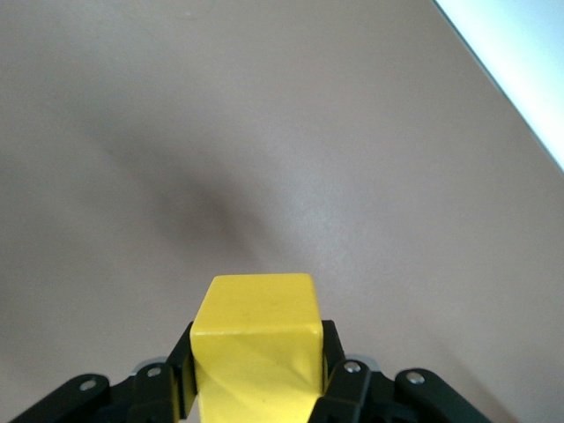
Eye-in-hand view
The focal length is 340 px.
The yellow block at (256, 339) and the spot at pixel (165, 204): which is further from the camera? spot at pixel (165, 204)
Which is the closer of the two, the spot at pixel (220, 219) or the spot at pixel (236, 371)? spot at pixel (236, 371)
What's the depth to the spot at pixel (293, 395)? (Unit: centimetres) Just the number. 13.3
